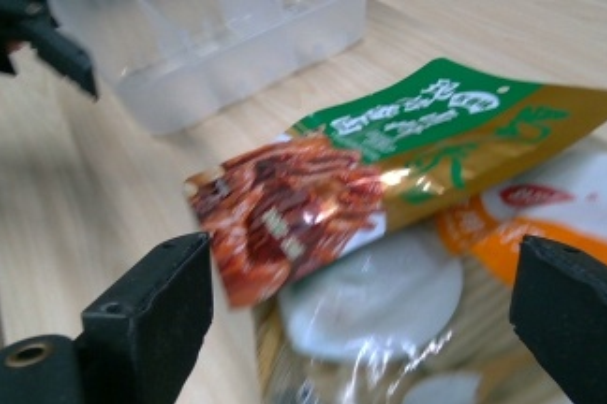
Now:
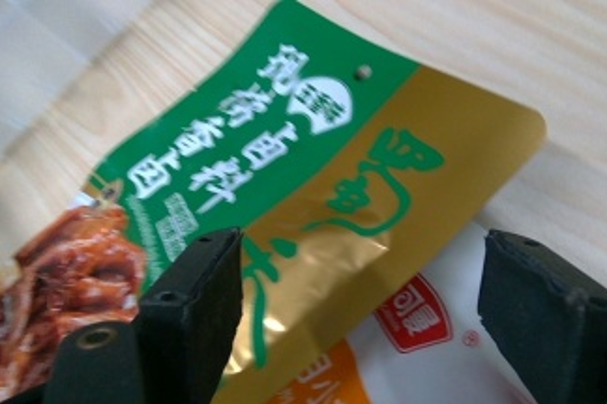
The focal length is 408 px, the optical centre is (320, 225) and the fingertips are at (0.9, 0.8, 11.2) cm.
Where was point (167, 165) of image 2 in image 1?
[361, 121]
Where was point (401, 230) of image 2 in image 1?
[544, 141]
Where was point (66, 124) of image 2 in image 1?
[270, 100]
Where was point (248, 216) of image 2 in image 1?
[432, 139]
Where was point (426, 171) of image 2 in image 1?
[558, 119]
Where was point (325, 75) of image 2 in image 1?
[474, 91]
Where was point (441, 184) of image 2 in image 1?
[569, 122]
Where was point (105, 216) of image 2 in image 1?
[313, 140]
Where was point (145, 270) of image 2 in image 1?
[361, 156]
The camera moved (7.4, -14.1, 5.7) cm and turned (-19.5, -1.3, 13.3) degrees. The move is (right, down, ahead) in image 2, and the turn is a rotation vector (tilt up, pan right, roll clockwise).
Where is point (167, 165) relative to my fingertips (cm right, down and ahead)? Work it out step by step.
In image 1: (361, 121)
Lens distortion: small
With the camera's turn undone = (361, 121) rotated by (19.5, 1.3, -13.3) degrees = (331, -57)
Shift in y = -57 - 165 = -222 px
Pixels from centre = -57 - 225 = -282 px
Depth = (focal length · move down - pixels from centre · move ahead) / shift = (408 · (-14.1) - (-282) · 5.7) / (-222) = (-5752.8 - (-1607.4)) / (-222) = -4145.4 / (-222) = 18.7 cm
Right of the camera = (x - centre x) · depth / focal length = (167 - 320) · 18.7 / 408 = -7.0 cm
Down from the camera = (y - centre y) · depth / focal length = (165 - 225) · 18.7 / 408 = -2.8 cm
From the fingertips = (right, down, depth) - fingertips = (-7.0, -2.8, 18.7) - (0.9, 0.8, 11.2) = (-7.9, -3.6, 7.5) cm
If I closed now, would that point be between the fingertips? no
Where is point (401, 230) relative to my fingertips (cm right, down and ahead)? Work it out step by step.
In image 1: (544, 141)
Lens distortion: small
With the camera's turn undone = (544, 141) rotated by (19.5, 1.3, -13.3) degrees = (548, -87)
Shift in y = -87 - 230 = -317 px
Pixels from centre = -87 - 225 = -312 px
Depth = (focal length · move down - pixels from centre · move ahead) / shift = (408 · (-14.1) - (-312) · 5.7) / (-317) = (-5752.8 - (-1778.4)) / (-317) = -3974.4 / (-317) = 12.5 cm
Right of the camera = (x - centre x) · depth / focal length = (401 - 320) · 12.5 / 408 = 2.5 cm
Down from the camera = (y - centre y) · depth / focal length = (230 - 225) · 12.5 / 408 = 0.2 cm
From the fingertips = (right, down, depth) - fingertips = (2.5, 0.2, 12.5) - (0.9, 0.8, 11.2) = (1.6, -0.6, 1.3) cm
If I closed now, would that point be between the fingertips? maybe
